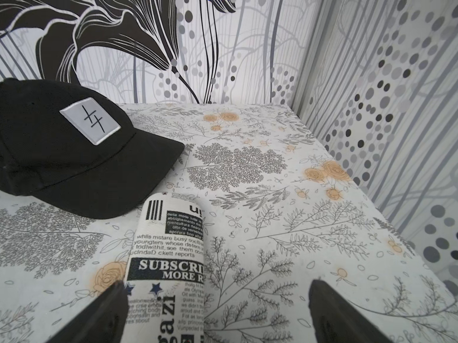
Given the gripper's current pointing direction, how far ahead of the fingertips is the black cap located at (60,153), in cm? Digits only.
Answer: 13.7
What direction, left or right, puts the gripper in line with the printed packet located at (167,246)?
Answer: left
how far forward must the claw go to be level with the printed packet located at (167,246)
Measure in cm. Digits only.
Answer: 5.8
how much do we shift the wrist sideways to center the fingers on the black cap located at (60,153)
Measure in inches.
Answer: left by 6.7
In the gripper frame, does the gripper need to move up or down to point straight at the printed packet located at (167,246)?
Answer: down
